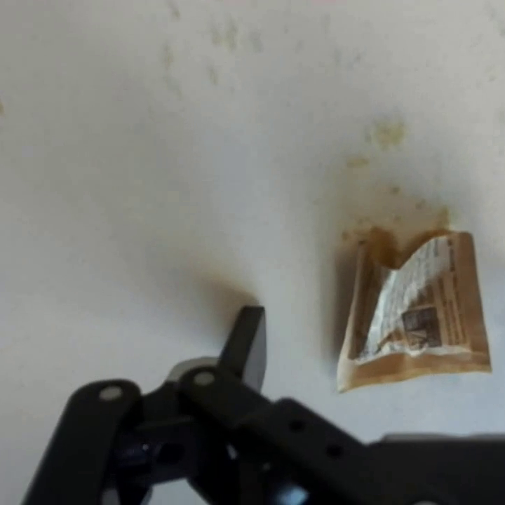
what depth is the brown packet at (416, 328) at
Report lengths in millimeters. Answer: roughly 153 millimeters
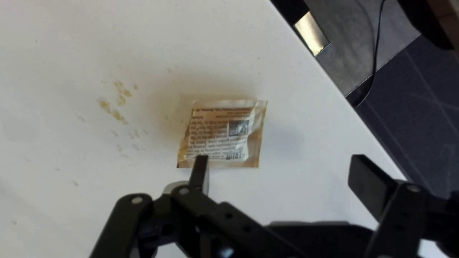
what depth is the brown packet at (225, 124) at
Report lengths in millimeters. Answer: roughly 163 millimeters
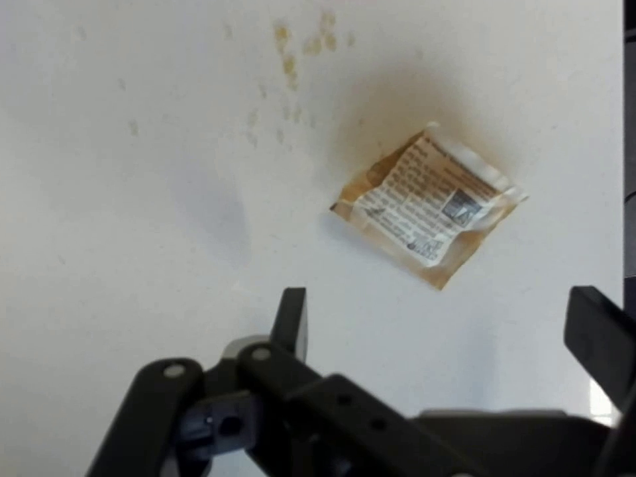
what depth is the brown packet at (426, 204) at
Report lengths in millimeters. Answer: roughly 170 millimeters
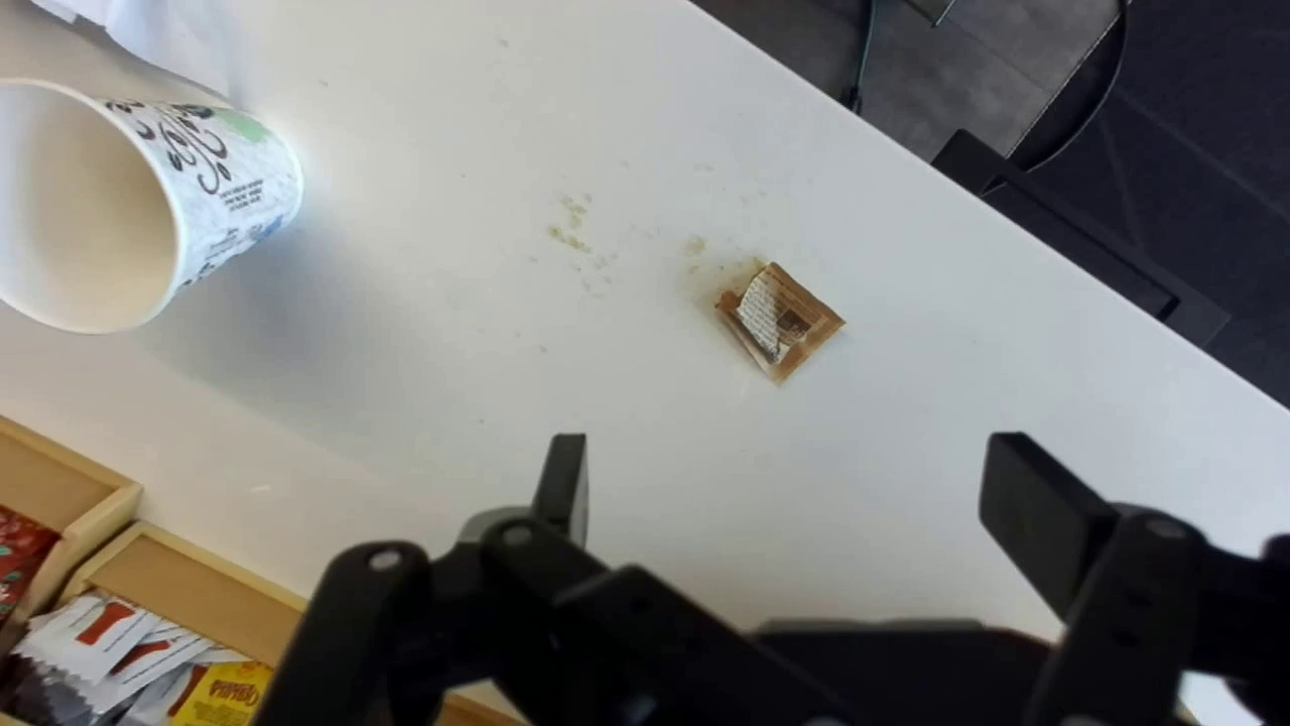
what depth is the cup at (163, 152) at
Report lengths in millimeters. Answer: roughly 256 millimeters
